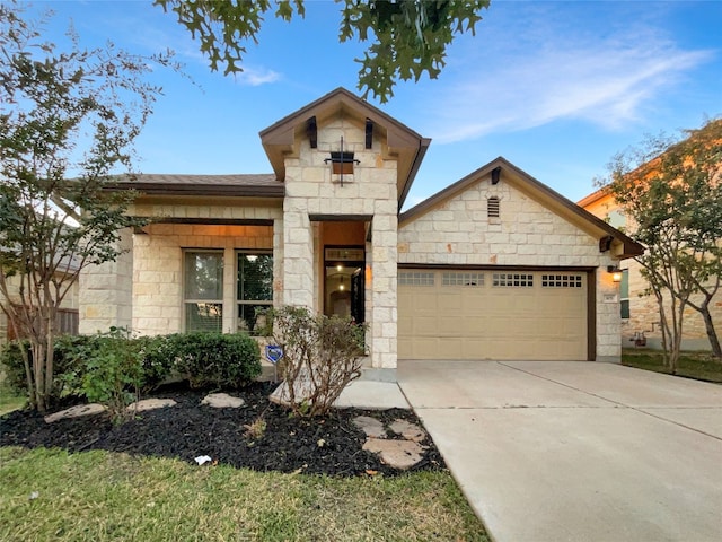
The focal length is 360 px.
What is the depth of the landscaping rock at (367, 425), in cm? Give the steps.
Edge pixels: (352, 423), (385, 429)
Physical span: about 36.8 cm
Span in the image = sqrt((385 - 352)^2 + (429 - 423)^2) = 34 px
Distance = focal length * physical span / span in the image = 360 * 36.8 / 34 = 389.6 cm
